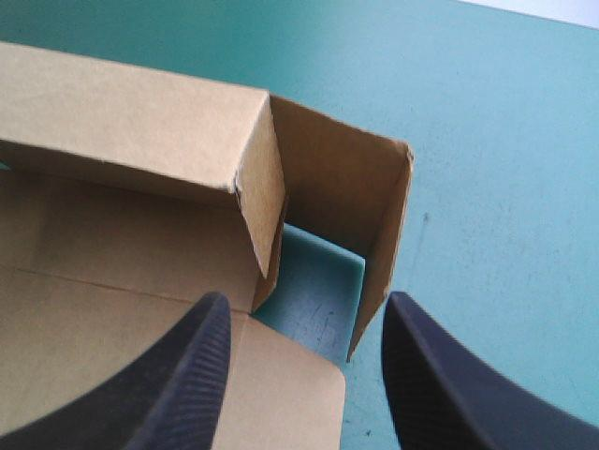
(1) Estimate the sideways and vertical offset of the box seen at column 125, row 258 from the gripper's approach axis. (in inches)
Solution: 7 left, 5 down
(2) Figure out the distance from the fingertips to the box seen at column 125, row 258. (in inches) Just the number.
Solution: 15
